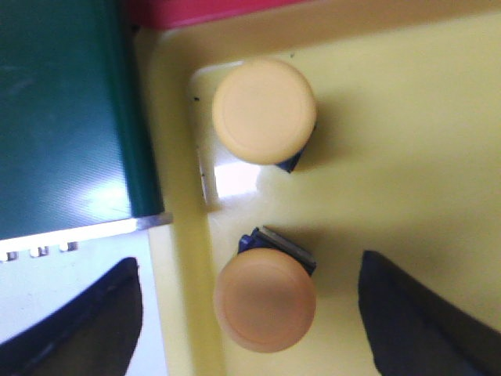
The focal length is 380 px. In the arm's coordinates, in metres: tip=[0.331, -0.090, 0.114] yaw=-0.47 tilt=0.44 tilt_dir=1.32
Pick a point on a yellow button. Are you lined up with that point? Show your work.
Yellow button: at (263, 105)
Where the gripper would land: (265, 268)
Error right in the image ≈ 0.001 m
Error up in the image ≈ 0.061 m
Image right, in the arm's axes = (cos(yaw), sin(yaw)) = (cos(-0.47), sin(-0.47)) = (0.892, -0.453)
Image up, in the arm's axes = (-sin(yaw), cos(yaw)) = (0.453, 0.892)
Move = error right · image right + error up · image up = 0.001 · (0.892, -0.453) + 0.061 · (0.453, 0.892) = (0.029, 0.054) m
New position = tip + move = (0.331, -0.090) + (0.029, 0.054) = (0.360, -0.036) m
Length of the move = √(0.029² + 0.054²) = 0.061 m
Lined up (within 0.02 m)? 0.061 ≥ 0.02, so no
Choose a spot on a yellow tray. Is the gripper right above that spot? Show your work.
Yellow tray: at (395, 176)
Where the gripper would land: (265, 268)
Error right in the image ≈ 0.067 m
Error up in the image ≈ 0.038 m
Image right, in the arm's axes = (cos(yaw), sin(yaw)) = (cos(-0.47), sin(-0.47)) = (0.892, -0.453)
Image up, in the arm's axes = (-sin(yaw), cos(yaw)) = (0.453, 0.892)
Move = error right · image right + error up · image up = 0.067 · (0.892, -0.453) + 0.038 · (0.453, 0.892) = (0.077, 0.004) m
New position = tip + move = (0.331, -0.090) + (0.077, 0.004) = (0.408, -0.086) m
Length of the move = √(0.077² + 0.004²) = 0.077 m
Lined up (within 0.02 m)? 0.077 ≥ 0.02, so no
